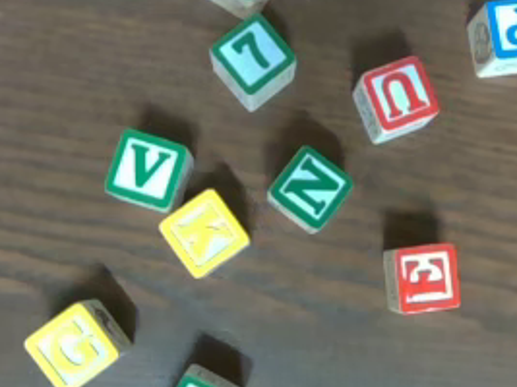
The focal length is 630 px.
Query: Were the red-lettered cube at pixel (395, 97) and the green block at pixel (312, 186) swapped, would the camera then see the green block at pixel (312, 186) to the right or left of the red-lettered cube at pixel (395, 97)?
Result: right
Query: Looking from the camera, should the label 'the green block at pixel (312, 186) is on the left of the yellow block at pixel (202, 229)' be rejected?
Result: yes
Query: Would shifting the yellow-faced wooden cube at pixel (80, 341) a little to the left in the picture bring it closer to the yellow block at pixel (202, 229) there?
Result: no
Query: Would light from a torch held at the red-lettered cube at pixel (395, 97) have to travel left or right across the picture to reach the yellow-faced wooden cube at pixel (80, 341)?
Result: left
